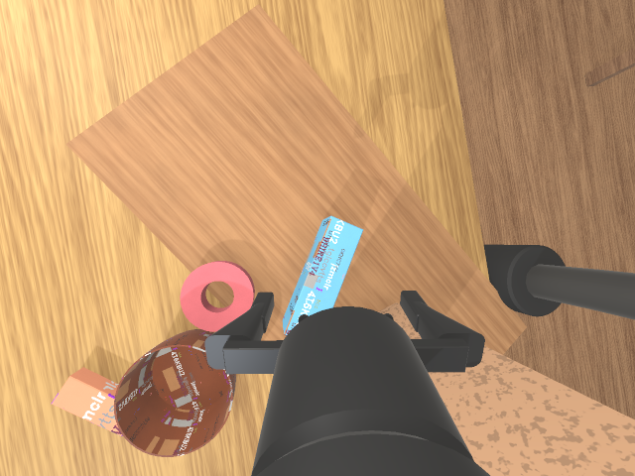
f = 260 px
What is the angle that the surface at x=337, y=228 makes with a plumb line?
90 degrees.
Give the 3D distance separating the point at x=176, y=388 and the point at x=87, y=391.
75 millimeters.
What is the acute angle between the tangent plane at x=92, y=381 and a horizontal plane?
88 degrees.
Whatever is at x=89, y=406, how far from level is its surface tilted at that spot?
0 degrees.
